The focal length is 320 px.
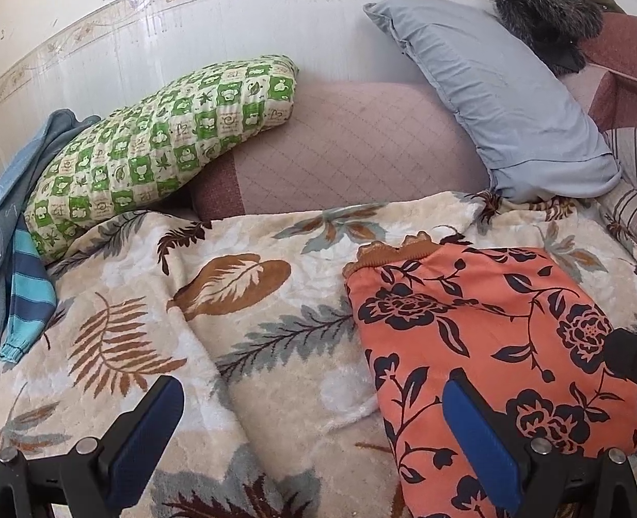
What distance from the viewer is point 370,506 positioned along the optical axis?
0.15 meters

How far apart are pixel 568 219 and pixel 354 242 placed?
400mm

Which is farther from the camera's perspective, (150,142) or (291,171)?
(291,171)

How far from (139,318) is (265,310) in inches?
6.00

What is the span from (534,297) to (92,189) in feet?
1.91

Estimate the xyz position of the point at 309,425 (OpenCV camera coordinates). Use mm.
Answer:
(-6, 123, 212)

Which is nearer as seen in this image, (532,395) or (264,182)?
(532,395)

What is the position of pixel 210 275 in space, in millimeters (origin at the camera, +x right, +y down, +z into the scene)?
(-133, 19, 374)

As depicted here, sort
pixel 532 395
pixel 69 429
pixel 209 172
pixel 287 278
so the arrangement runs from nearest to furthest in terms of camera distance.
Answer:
pixel 532 395, pixel 69 429, pixel 287 278, pixel 209 172

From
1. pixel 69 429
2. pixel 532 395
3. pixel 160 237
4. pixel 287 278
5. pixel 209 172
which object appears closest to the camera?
pixel 532 395

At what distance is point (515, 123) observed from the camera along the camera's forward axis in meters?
0.40

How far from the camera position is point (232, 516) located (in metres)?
0.15

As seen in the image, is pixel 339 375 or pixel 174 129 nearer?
pixel 339 375

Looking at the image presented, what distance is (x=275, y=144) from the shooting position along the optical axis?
50.8 cm

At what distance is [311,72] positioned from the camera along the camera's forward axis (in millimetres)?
714

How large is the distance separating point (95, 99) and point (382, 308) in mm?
942

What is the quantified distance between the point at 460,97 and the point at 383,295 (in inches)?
16.81

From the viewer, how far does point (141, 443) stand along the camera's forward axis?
68mm

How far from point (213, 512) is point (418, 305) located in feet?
0.71

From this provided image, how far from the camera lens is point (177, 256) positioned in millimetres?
388

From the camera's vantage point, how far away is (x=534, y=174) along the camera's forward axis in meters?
0.39

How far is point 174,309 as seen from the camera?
1.016ft

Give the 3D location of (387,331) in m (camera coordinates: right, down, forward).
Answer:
(0.051, 0.053, 0.225)
